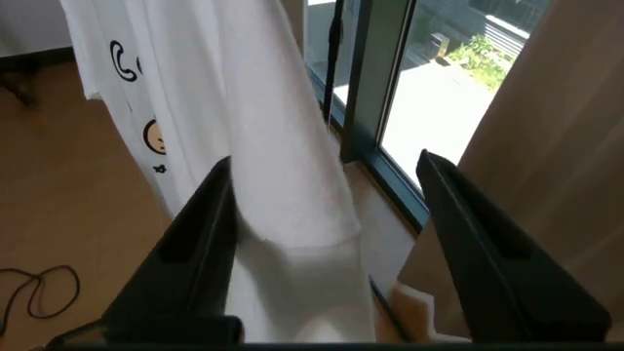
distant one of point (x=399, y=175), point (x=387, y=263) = point (x=399, y=175)
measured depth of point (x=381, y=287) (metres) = 1.19
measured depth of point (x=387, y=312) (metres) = 1.13
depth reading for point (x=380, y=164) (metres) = 1.56
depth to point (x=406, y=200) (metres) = 1.43
